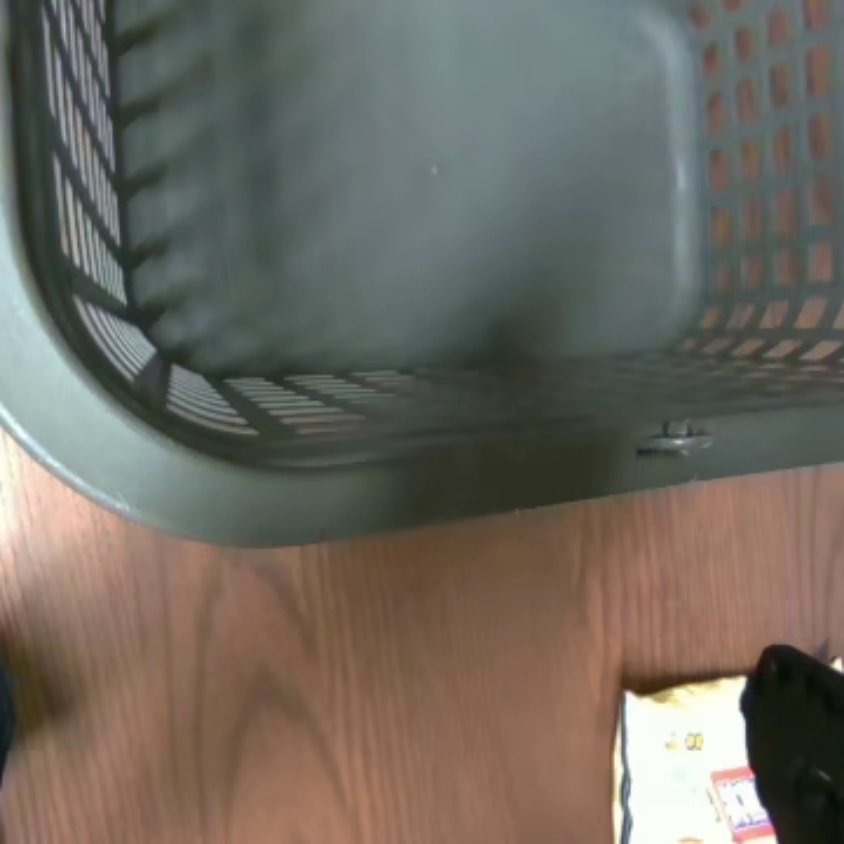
Prompt: How far ahead of your fingertips is the grey basket near [383, 273], counting only the way the gripper faces, in cm?
Response: 35.2 centimetres.

Prompt: Lateral offset, tool tip to the grey basket near [383, 273], in cm?
Response: Right 0.7 centimetres.

